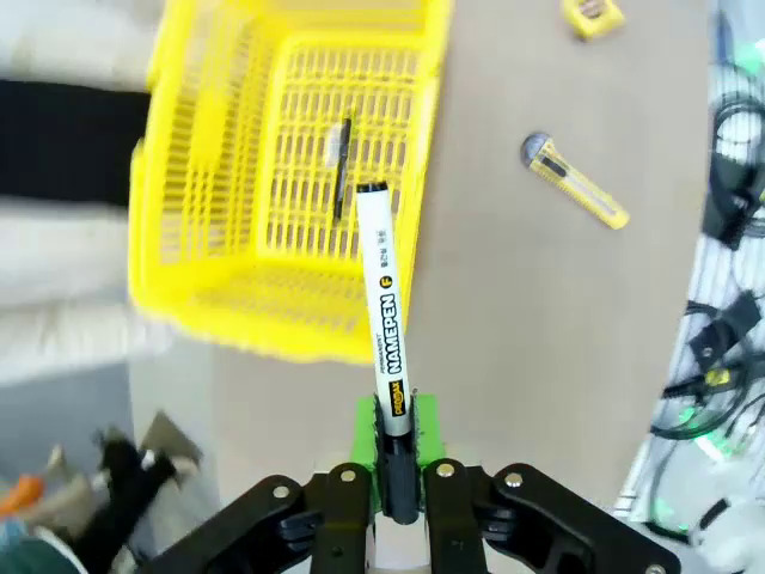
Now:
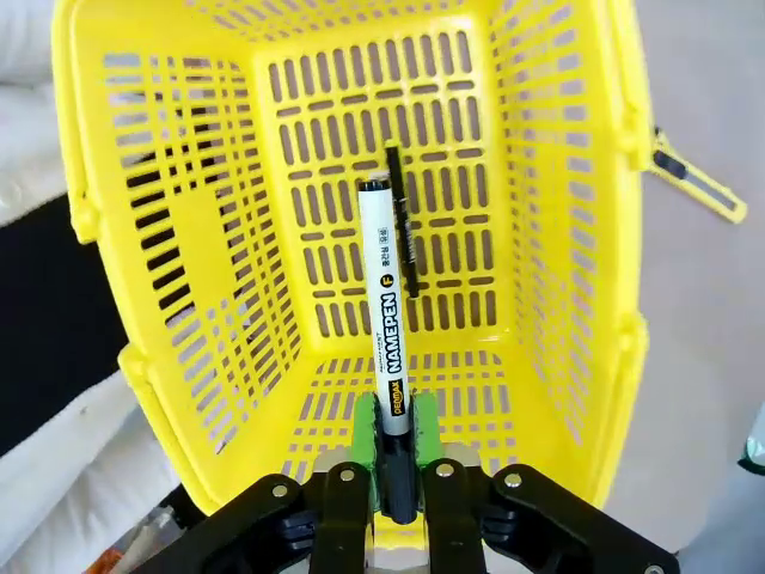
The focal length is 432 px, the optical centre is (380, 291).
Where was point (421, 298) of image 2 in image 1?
[340, 232]
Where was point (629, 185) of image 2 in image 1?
[426, 95]
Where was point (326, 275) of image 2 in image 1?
[282, 201]
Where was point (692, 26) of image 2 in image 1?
[596, 70]
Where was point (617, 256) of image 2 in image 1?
[416, 136]
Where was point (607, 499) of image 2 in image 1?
hidden
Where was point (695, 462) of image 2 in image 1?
[575, 471]
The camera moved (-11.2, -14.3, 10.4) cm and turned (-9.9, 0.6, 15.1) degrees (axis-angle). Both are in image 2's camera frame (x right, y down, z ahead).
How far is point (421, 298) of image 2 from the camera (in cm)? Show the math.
In image 1: (340, 232)
Lens distortion: small
Without the rotation = (340, 232) rotated by (9.9, -0.6, -15.1) degrees = (309, 168)
Shift in y = 168 - 298 = -130 px
Pixels from centre = 168 - 291 = -123 px
Depth = (focal length · move down - pixels from centre · move ahead) / shift = (432 · (-14.3) - (-123) · 10.4) / (-130) = (-6177.6 - (-1279.2)) / (-130) = -4898.4 / (-130) = 37.7 cm
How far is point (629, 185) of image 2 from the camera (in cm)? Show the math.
In image 1: (426, 95)
Lens distortion: too large to triangulate
Estimated depth ≈ 14.8 cm
